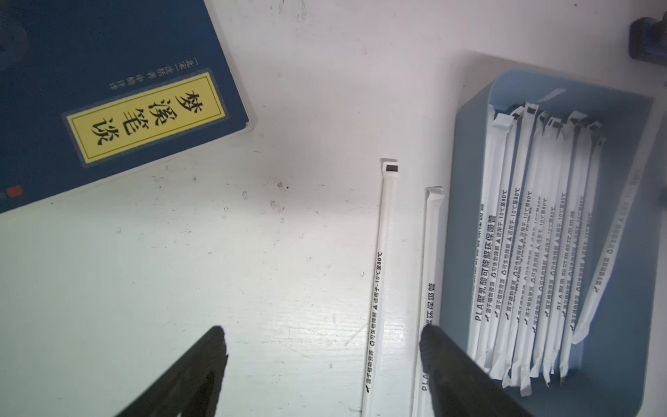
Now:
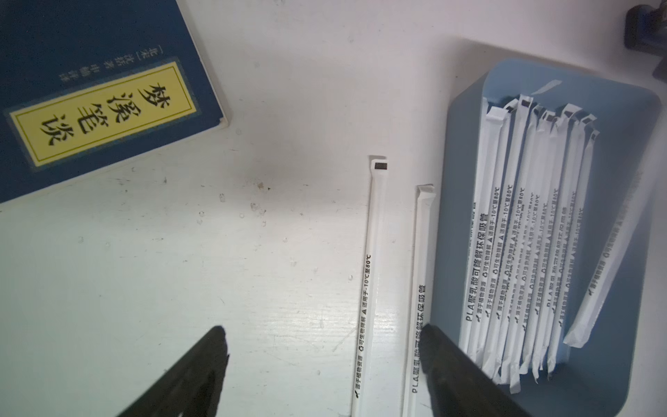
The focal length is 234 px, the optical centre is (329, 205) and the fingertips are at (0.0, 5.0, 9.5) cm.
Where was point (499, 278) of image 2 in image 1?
[508, 279]
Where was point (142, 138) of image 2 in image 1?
[177, 139]
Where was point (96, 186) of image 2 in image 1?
[134, 182]
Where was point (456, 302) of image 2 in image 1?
[464, 302]
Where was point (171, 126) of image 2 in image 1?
[202, 129]
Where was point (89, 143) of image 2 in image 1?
[131, 143]
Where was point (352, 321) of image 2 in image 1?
[363, 316]
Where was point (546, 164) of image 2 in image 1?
[553, 168]
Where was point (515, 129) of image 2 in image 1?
[521, 135]
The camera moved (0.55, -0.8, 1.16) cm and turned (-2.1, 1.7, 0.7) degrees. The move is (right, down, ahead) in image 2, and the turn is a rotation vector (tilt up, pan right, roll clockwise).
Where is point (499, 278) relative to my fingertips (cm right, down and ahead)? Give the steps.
In image 1: (508, 279)
Lens distortion: small
Without the rotation = (508, 279) rotated by (2.1, -1.7, -0.7) degrees = (496, 266)
Disparity in y = 266 - 278 = -12 px
Pixels from centre = 266 - 205 = 61 px
Depth = (focal length * move down - pixels from centre * move ahead) / disparity = (234 * (-0.8) - 61 * 1.16) / (-12) = (-187.2 - 70.76) / (-12) = -257.96 / (-12) = 21.5 cm
Right of the camera ~ 15.7 cm
Down from the camera ~ 6.3 cm
Offset = (right, down, depth) - fingertips = (15.7, 6.3, 21.5) - (0.0, 5.0, 9.5) = (15.7, 1.3, 12.0) cm
Would the fingertips close on that exact spot? no
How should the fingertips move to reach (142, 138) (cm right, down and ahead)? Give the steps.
In image 1: (177, 139)
Lens distortion: small
Without the rotation = (177, 139) rotated by (2.1, -1.7, -0.7) degrees = (164, 130)
Disparity in x = 164 - 142 = 22 px
Pixels from centre = 164 - 329 = -165 px
Depth = (focal length * move right - pixels from centre * move ahead) / disparity = (234 * 0.55 - (-165) * 1.16) / 22 = (128.7 - (-191.4)) / 22 = 320.1 / 22 = 14.6 cm
Right of the camera ~ -11.7 cm
Down from the camera ~ -3.9 cm
Offset = (right, down, depth) - fingertips = (-11.7, -3.9, 14.6) - (0.0, 5.0, 9.5) = (-11.7, -8.9, 5.1) cm
Would the fingertips close on that exact spot? no
